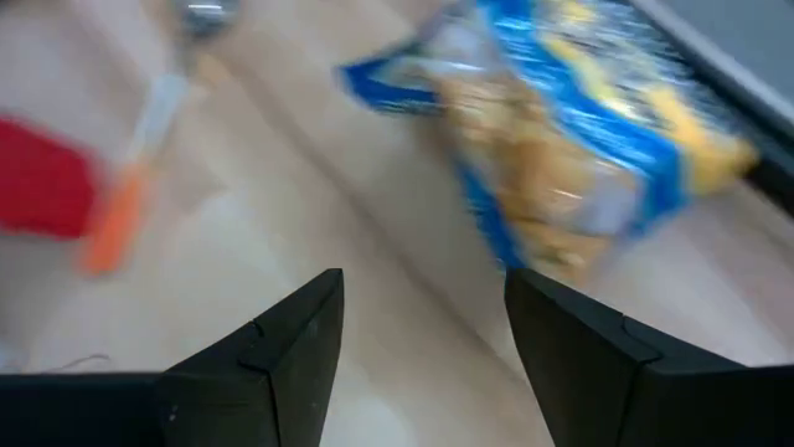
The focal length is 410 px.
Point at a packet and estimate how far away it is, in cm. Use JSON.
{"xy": [597, 137], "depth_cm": 14.0}
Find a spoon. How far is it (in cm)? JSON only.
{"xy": [117, 225], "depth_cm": 20.8}
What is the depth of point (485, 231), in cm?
15.3
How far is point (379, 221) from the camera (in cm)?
19.2
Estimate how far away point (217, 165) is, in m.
0.210
